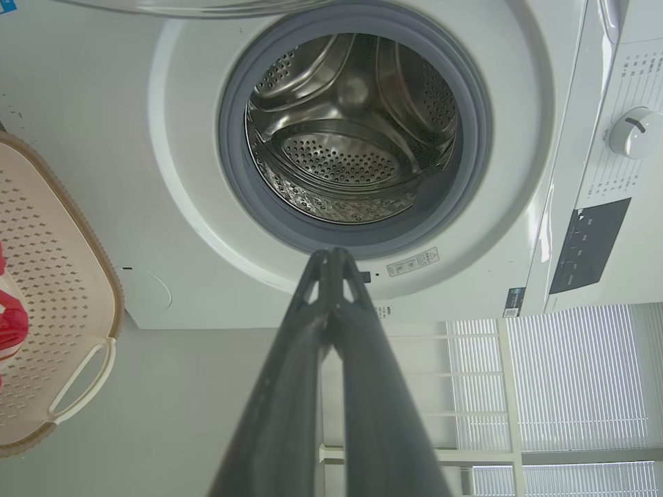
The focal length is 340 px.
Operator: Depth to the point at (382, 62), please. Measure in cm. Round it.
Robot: 69 centimeters.
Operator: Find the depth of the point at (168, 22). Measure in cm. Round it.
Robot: 35 centimeters from the camera.
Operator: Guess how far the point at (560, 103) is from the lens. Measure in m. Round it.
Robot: Close to 0.36 meters.
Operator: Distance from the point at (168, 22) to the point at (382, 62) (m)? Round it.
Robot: Roughly 0.46 meters in a straight line.
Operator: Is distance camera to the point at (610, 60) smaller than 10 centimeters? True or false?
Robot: False
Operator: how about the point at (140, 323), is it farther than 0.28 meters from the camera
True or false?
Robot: True
